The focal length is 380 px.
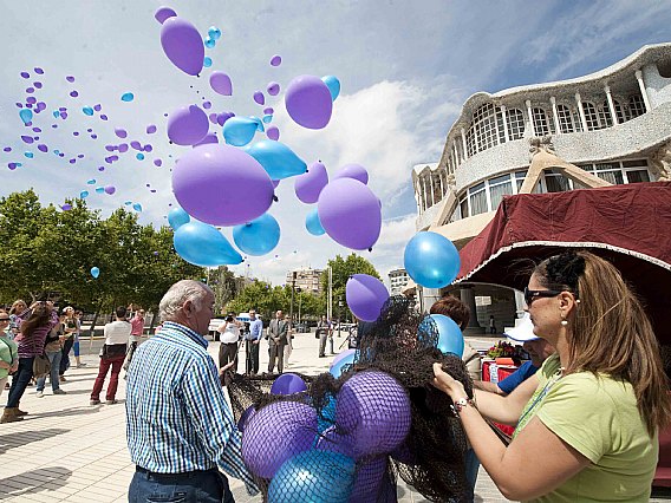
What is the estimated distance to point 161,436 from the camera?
1610 millimetres

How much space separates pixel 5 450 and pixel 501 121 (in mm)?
26186

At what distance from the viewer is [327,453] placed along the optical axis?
62.3 inches

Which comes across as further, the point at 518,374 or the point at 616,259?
the point at 616,259

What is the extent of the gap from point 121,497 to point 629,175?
26.1 meters

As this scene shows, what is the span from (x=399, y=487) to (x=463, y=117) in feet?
85.5

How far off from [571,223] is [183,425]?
3946 millimetres

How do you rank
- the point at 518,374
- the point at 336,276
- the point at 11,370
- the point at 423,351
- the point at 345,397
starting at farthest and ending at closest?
the point at 336,276, the point at 11,370, the point at 518,374, the point at 423,351, the point at 345,397

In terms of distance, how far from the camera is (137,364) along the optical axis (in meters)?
1.74

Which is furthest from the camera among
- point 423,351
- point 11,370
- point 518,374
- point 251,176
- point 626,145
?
point 626,145

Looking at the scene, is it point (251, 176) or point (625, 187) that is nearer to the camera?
point (251, 176)

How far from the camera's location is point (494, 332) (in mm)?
27144

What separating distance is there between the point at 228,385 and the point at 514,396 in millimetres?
1488

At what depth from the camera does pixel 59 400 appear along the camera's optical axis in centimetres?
737

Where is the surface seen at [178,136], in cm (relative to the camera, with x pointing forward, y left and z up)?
(358, 150, 110)

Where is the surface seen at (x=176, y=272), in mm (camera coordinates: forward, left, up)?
(32973, 14003, -1809)

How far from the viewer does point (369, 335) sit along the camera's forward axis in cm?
229

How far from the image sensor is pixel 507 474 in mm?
1196

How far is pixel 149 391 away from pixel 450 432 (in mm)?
1353

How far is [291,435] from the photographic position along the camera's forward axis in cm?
157

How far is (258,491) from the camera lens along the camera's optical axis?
1.74 meters

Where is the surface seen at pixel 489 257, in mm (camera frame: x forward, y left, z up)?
(4178, -1649, -69)

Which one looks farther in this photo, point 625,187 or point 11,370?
point 11,370
